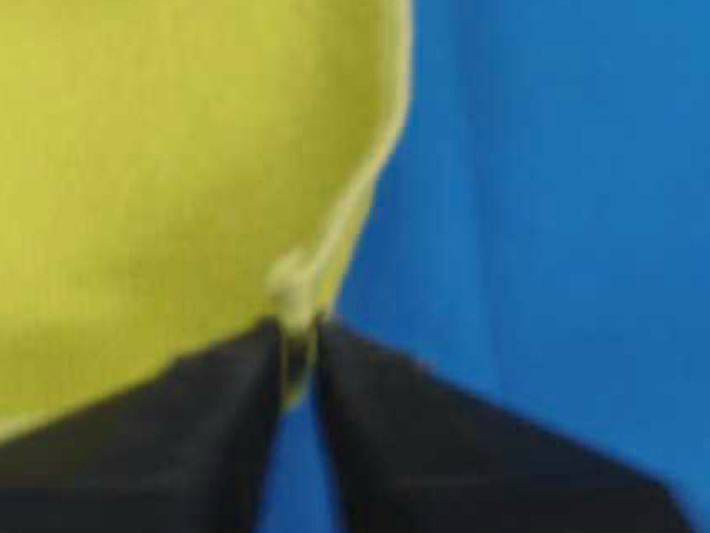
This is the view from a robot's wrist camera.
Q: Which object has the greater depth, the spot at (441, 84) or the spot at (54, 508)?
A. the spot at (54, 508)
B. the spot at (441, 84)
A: B
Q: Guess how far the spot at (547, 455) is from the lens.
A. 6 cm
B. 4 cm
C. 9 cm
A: C
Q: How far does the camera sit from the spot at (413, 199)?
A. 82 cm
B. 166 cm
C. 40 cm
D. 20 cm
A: D
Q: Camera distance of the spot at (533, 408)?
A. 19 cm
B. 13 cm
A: A
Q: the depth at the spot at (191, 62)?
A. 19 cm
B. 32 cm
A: A
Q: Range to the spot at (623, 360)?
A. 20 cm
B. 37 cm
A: A
